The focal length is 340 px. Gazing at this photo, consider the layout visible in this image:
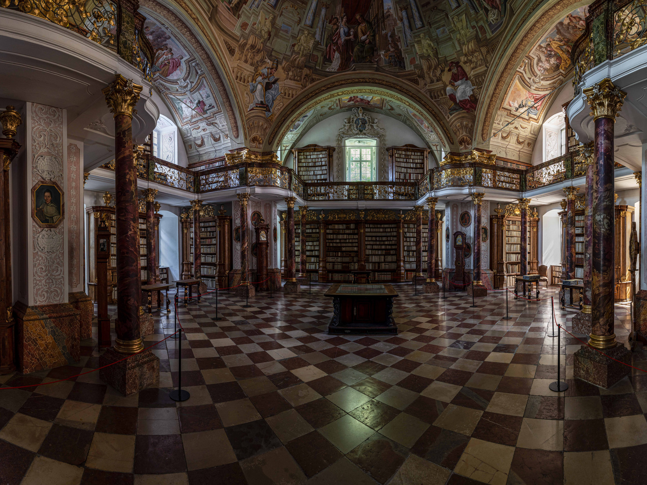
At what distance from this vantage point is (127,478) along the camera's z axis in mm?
2856

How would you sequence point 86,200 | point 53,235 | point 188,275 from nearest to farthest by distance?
point 53,235
point 86,200
point 188,275

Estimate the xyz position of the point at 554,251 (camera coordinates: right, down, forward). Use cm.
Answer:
(1041, 39, 1404)

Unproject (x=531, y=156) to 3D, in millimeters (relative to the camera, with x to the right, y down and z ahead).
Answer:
(8982, -3673, 13583)

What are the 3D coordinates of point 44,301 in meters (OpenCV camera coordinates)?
(-4.00, 0.86, 5.48)

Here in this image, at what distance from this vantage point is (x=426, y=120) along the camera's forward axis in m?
13.1

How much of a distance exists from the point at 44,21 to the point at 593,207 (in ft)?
23.0

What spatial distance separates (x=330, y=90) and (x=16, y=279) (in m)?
11.0

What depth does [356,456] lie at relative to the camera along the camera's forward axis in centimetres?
294

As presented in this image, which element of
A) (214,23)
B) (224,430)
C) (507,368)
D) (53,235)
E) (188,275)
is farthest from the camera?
(188,275)

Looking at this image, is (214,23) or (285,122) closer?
(214,23)

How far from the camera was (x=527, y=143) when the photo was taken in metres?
13.3

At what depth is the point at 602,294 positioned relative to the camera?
13.2 ft

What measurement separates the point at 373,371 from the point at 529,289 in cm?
796

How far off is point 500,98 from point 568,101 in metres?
3.05

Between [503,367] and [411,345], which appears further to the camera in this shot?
[411,345]

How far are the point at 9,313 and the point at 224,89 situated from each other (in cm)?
926

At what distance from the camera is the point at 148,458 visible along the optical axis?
10.1ft

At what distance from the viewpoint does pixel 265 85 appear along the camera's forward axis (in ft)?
40.4

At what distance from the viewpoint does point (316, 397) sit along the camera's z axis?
406 centimetres

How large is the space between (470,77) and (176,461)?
1317cm

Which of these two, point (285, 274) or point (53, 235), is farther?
point (285, 274)

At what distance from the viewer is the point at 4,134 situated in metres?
5.34
